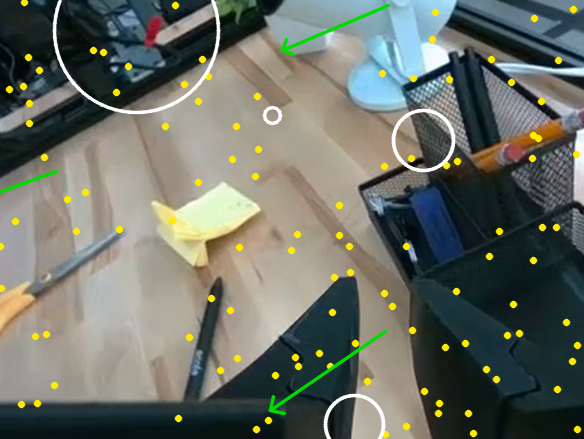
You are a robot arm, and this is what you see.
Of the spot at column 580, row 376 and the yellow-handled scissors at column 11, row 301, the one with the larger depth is the yellow-handled scissors at column 11, row 301.
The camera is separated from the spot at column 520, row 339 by 73 millimeters.
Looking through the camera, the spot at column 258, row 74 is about 597 millimeters away.
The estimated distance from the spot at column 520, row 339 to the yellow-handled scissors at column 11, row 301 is 493 millimeters.
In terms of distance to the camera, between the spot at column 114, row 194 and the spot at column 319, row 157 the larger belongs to the spot at column 114, row 194.
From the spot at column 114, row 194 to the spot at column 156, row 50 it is 253 millimeters.
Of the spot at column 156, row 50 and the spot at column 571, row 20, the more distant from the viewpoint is the spot at column 571, row 20.
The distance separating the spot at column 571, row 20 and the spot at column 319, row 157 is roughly 1878 millimeters.
